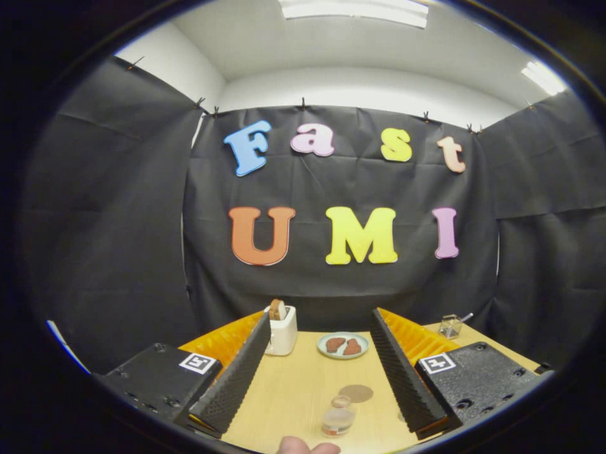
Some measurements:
depth of the spot at pixel (287, 353):
581 mm
depth of the spot at pixel (478, 334):
521 mm
depth of the spot at pixel (374, 262):
877 mm
depth of the spot at pixel (350, 116):
983 mm
depth of the spot at pixel (247, 189):
967 mm
depth of the spot at pixel (394, 154):
940 mm
